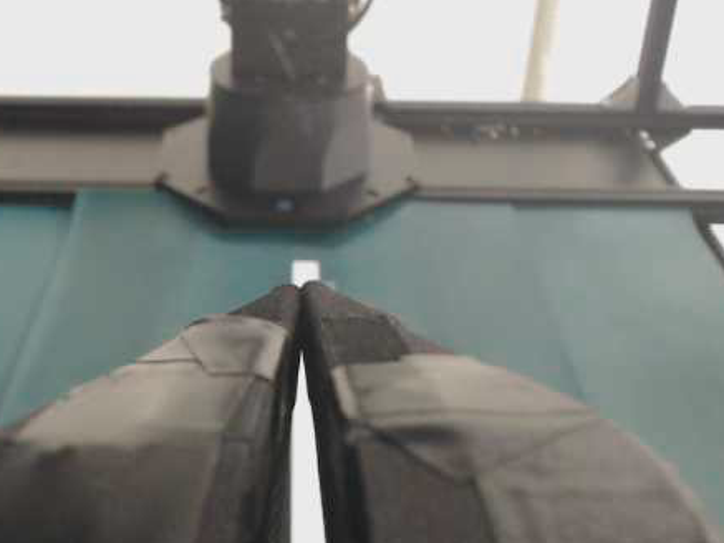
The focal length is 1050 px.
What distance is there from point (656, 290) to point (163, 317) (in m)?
0.295

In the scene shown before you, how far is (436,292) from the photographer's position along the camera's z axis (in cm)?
63.1

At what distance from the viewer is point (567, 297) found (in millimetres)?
634

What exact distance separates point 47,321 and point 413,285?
0.215 meters

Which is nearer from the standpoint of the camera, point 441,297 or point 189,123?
point 441,297

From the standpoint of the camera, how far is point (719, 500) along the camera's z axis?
19.23 inches

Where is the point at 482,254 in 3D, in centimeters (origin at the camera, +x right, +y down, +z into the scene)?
(7.6, -1.1, 67.3)

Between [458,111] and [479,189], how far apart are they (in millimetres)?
138

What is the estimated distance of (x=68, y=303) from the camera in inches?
23.58

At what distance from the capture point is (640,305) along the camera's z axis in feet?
2.067

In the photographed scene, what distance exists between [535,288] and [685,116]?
31.9cm

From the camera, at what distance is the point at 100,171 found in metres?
0.759

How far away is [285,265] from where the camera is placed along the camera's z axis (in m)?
0.647

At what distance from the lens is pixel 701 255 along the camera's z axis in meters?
0.684

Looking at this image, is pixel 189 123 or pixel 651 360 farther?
pixel 189 123

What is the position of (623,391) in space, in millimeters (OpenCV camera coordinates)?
(136, 62, 556)

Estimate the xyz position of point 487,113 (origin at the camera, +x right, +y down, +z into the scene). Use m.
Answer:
(0.103, -0.129, 0.865)

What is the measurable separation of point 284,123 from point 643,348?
0.262 metres

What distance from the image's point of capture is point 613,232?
706 mm

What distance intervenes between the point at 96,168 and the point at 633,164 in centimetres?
40.3
